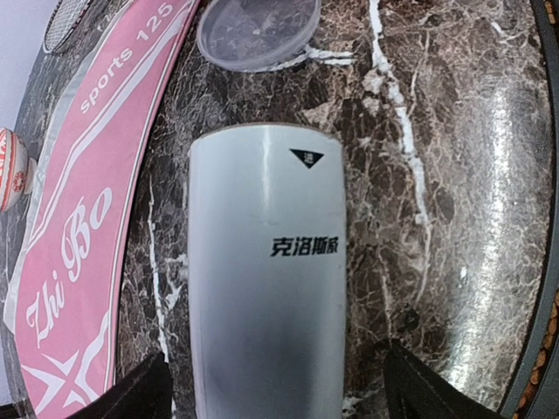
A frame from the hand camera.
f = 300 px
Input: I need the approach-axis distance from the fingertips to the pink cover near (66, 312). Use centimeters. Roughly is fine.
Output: 12
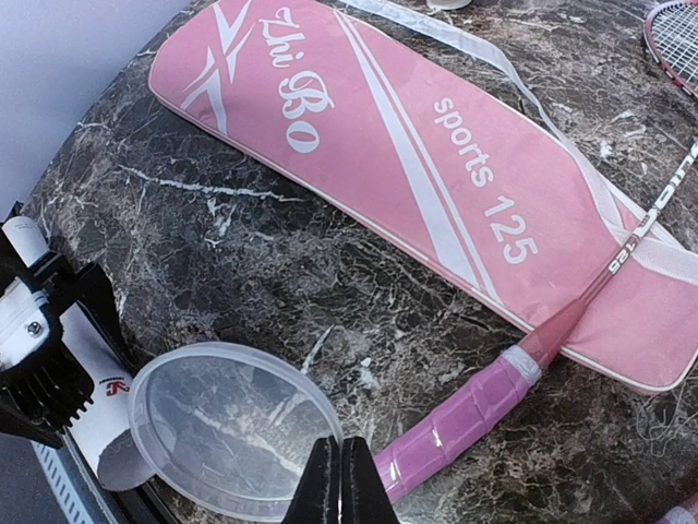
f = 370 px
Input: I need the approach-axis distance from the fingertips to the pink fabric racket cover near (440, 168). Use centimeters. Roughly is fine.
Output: 17
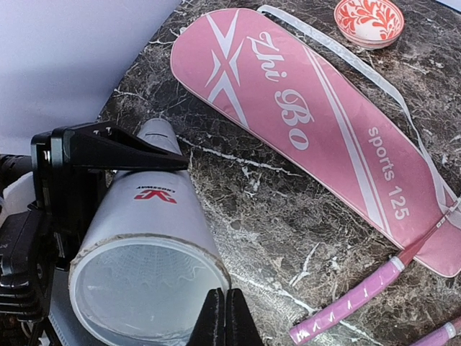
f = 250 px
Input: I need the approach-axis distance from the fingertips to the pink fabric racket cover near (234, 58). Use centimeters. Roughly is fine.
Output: 43
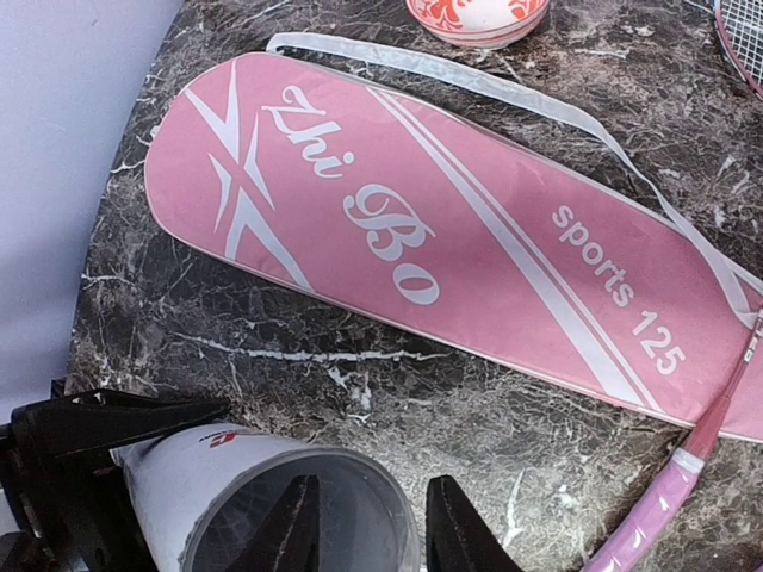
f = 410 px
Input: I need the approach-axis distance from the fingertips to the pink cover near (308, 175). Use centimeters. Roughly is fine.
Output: 29
